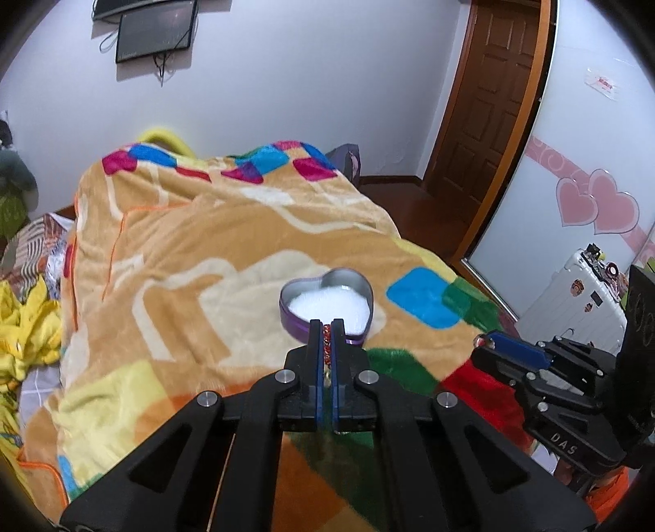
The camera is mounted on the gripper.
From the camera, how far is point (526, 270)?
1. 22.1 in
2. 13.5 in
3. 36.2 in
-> 3
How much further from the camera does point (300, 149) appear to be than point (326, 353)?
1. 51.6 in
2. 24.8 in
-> 2
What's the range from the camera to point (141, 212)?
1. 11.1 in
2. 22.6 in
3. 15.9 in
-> 3
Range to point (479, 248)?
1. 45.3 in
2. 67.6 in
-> 1
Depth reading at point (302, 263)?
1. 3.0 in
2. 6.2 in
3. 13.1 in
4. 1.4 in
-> 3
